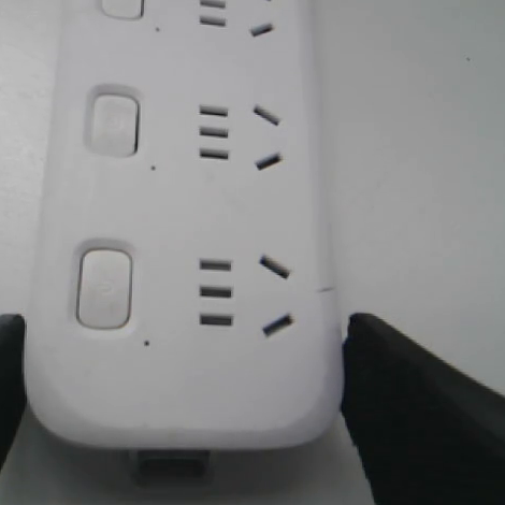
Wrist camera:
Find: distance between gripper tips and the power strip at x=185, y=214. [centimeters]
4
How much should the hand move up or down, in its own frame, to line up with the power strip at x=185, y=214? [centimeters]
3 up
